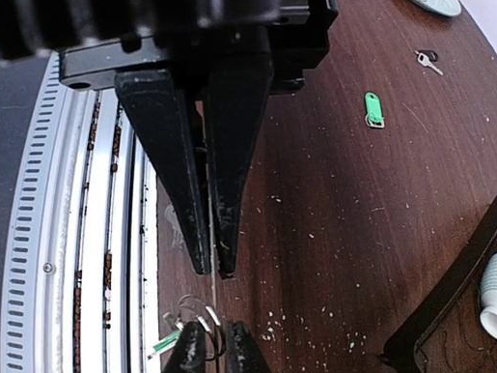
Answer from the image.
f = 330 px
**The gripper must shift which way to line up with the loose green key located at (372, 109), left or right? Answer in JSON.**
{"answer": "right"}

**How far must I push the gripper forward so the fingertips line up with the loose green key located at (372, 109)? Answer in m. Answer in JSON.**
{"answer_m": 0.32}

